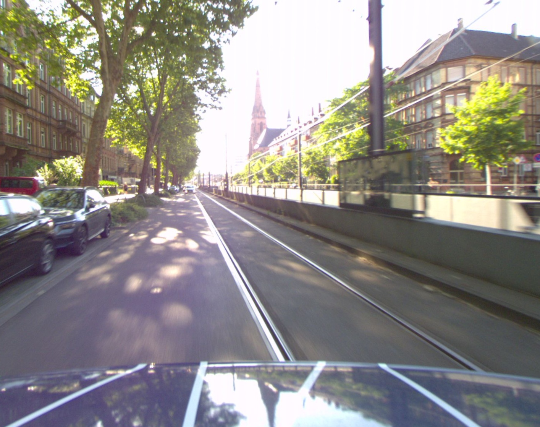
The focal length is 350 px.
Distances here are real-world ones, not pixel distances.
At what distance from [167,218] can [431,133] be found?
42.2m

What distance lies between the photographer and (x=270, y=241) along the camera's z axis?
409 inches

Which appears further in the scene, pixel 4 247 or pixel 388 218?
pixel 388 218

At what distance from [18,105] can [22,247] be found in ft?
94.8

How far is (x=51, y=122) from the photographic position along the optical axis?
114 feet

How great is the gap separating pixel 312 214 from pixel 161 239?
4.70 m

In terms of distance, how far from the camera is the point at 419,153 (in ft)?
166

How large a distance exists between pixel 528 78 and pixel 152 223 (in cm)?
5208

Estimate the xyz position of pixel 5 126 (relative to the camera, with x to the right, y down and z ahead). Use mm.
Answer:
(-20664, -6690, 23422)

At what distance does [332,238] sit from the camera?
971 centimetres

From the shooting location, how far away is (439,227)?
18376 millimetres

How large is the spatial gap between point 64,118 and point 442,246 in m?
45.1

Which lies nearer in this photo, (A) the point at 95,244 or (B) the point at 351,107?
(A) the point at 95,244

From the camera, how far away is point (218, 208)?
22.4 meters

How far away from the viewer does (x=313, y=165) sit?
199 feet

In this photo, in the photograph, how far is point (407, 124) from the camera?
52857 mm

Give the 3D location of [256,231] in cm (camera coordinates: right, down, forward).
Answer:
(-57, 62, 1224)

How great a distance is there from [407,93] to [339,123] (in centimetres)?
1011

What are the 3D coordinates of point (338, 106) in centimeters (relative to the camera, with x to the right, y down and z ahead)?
(943, -1568, 5226)

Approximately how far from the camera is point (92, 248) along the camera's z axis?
8.64 metres

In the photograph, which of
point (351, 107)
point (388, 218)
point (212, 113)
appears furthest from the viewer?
point (351, 107)

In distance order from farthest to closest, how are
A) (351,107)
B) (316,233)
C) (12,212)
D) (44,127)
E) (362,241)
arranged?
(351,107)
(44,127)
(316,233)
(362,241)
(12,212)

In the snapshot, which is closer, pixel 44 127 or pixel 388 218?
pixel 388 218
